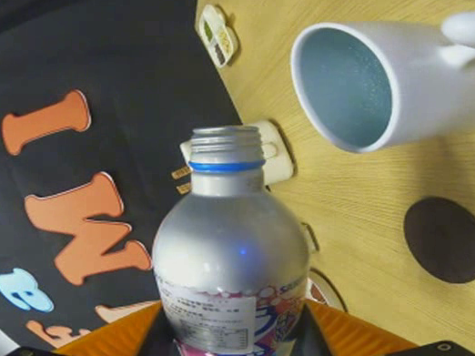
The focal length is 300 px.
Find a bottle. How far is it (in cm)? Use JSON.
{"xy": [231, 255], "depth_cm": 9.2}
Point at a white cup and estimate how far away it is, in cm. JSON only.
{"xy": [401, 82], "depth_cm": 8.8}
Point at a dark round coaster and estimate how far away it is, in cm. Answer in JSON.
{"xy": [446, 237], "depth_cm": 18.7}
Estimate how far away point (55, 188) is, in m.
0.721
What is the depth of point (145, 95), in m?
0.679
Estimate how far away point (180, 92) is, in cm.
69.0
